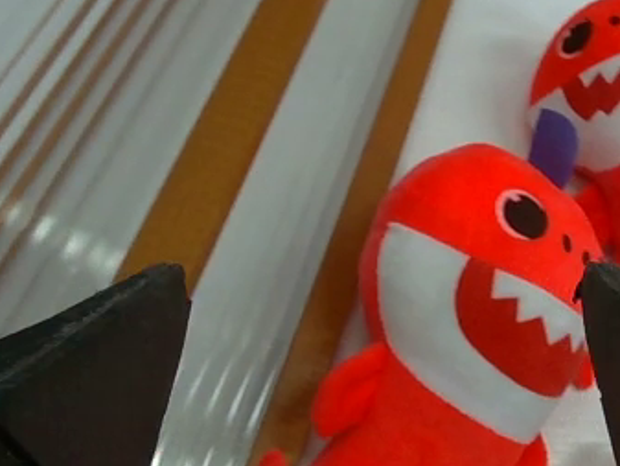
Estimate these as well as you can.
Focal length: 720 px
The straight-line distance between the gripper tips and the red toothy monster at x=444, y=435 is 158mm.
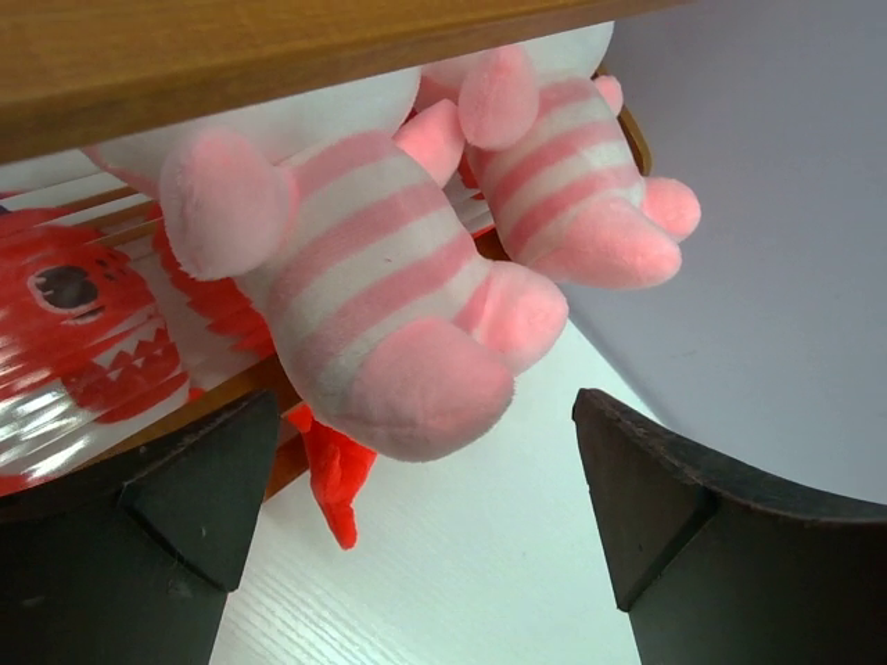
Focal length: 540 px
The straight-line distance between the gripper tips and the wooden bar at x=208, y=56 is 106mm.
